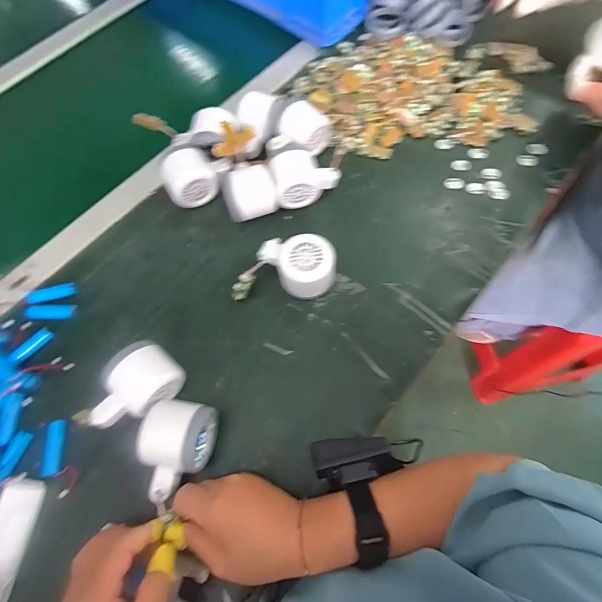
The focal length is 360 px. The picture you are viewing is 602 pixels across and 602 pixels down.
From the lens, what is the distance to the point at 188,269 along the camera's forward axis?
0.443 metres

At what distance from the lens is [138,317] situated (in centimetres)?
42.5

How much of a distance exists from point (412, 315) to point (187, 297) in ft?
0.855

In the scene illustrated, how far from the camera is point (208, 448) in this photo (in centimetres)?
35.5

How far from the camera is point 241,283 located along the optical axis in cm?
41.2

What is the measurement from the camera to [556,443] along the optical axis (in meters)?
1.048

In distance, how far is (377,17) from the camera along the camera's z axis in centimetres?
57.9

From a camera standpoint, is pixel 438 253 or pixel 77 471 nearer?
pixel 77 471

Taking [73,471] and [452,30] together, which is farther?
[452,30]

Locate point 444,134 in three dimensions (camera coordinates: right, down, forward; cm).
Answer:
(19.6, -22.6, 49.7)

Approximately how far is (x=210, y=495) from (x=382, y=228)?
342 mm

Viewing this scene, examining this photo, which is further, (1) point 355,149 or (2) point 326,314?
(1) point 355,149

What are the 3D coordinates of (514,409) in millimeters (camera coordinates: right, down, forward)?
(633, 324, 1082)

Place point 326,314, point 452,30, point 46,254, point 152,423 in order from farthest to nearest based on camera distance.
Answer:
point 452,30 → point 46,254 → point 326,314 → point 152,423

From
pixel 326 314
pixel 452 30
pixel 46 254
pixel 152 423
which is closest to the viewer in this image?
pixel 152 423

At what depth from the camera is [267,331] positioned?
0.410 meters

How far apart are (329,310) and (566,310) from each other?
441 mm

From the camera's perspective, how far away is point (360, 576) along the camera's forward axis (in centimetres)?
28.0

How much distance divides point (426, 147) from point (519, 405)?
2.998ft

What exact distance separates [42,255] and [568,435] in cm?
130.9

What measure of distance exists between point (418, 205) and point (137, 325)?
14.57 inches

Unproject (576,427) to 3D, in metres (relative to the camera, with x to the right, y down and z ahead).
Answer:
(0.781, 0.360, 1.033)

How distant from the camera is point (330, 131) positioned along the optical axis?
19.35 inches
